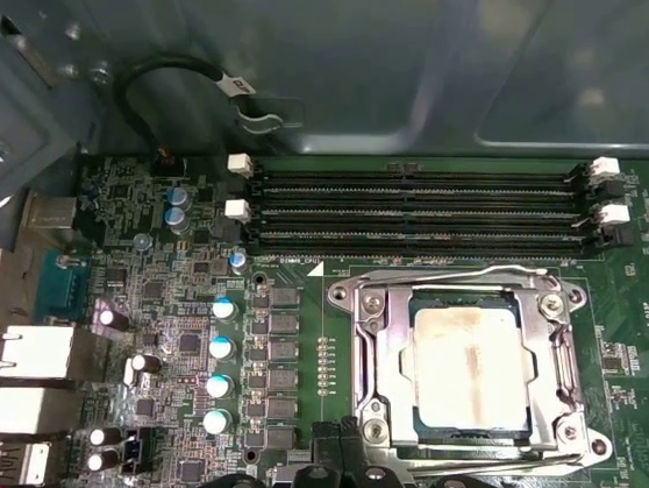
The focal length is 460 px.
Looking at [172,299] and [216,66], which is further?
[172,299]

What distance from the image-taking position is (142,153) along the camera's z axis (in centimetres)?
19.9

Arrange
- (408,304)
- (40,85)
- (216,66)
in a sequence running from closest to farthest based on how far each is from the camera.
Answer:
(40,85), (216,66), (408,304)

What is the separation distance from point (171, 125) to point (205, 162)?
0.080 feet

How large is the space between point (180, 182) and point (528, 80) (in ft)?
0.46

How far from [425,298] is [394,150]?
0.219 ft

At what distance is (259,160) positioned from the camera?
203 mm

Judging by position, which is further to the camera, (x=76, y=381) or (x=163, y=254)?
(x=163, y=254)

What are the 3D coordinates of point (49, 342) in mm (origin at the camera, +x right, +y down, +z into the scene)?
(-90, 32, 147)

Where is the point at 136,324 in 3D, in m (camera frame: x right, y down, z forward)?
(-0.074, 0.032, 0.179)

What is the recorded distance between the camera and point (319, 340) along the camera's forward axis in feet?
0.58

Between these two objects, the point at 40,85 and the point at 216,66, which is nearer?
the point at 40,85

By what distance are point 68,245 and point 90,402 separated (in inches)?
2.44

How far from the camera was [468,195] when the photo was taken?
0.20 meters

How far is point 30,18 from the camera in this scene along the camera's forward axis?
12.1 centimetres

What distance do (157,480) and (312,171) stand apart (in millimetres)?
133

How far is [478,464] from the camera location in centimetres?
16.2

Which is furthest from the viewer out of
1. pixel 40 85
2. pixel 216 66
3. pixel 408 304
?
pixel 408 304

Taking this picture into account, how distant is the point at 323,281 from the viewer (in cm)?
18.6

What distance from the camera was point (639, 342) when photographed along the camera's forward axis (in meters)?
0.18

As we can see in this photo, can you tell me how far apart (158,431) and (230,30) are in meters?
0.14

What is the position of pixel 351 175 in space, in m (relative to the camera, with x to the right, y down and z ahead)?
(0.012, -0.029, 0.200)

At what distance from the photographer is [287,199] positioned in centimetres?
19.3
